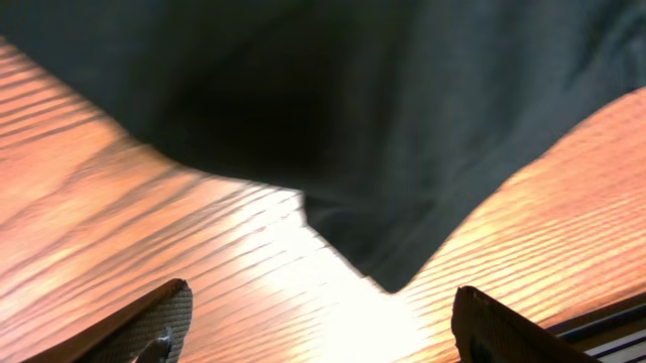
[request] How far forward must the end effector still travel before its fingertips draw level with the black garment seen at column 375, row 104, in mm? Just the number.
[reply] 54
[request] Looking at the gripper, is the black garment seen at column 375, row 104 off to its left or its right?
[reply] right
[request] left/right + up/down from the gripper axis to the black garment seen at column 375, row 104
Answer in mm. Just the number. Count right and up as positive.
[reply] [20, 44]
